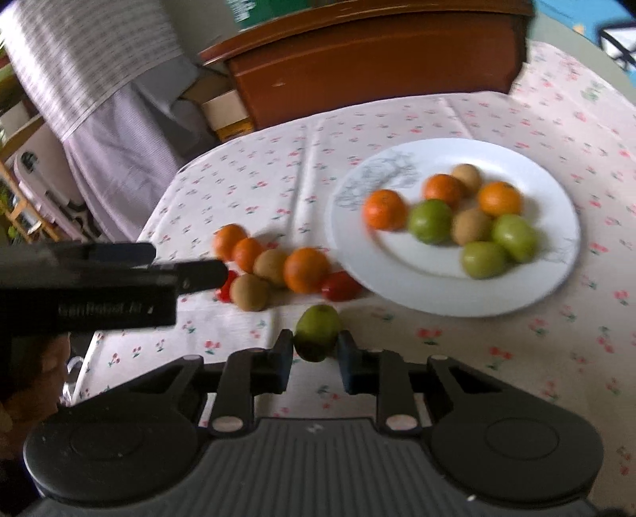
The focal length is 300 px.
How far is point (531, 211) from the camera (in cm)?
18.1
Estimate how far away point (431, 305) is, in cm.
15.6
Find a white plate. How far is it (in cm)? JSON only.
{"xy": [422, 277], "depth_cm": 17.5}
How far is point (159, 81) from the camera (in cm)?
46.7
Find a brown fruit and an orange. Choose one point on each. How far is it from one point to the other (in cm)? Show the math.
Brown fruit: at (248, 291), depth ≈ 20.0 cm
Orange: at (385, 210), depth ≈ 20.0 cm
Difference across the image ≈ 11.0 cm
Depth difference = 20.0 - 20.0 = 0.0 cm
Distance = √(difference across the image² + depth difference²) = √(11.0² + 0.0²) = 11.0 cm
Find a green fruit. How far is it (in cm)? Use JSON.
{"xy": [429, 218], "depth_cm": 18.1}
